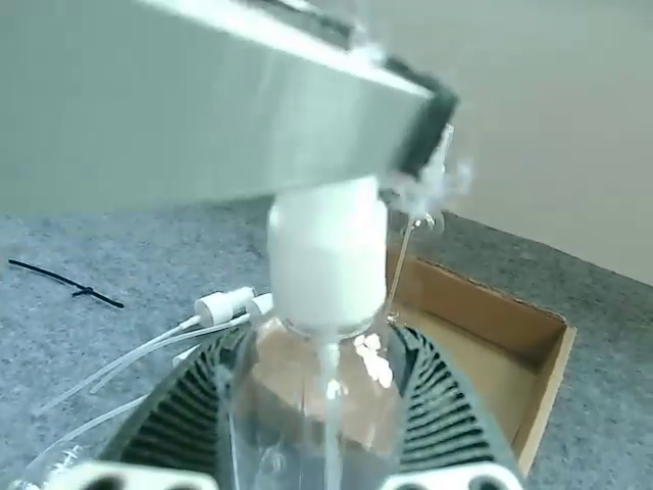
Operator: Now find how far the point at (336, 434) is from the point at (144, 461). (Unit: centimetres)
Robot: 4 centimeters
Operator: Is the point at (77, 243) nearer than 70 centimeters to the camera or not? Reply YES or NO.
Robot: YES
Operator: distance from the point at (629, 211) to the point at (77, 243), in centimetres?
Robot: 46 centimeters
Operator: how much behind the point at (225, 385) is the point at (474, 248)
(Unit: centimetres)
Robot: 33 centimeters
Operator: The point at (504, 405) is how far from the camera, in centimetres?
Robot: 28 centimeters
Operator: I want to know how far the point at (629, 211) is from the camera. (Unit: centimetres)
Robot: 40 centimeters
